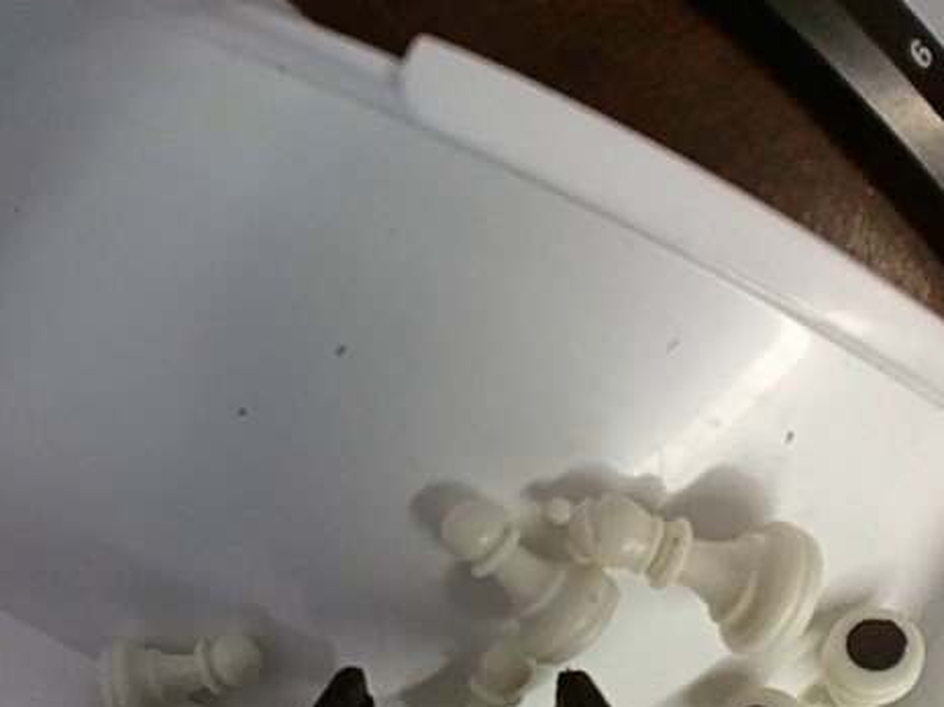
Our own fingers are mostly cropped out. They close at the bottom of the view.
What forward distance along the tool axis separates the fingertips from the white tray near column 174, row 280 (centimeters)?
1.5 centimetres
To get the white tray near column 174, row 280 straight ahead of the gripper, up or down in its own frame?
up
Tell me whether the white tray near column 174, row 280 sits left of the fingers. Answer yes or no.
yes
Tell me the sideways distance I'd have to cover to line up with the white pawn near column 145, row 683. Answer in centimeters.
left by 4.8 centimetres
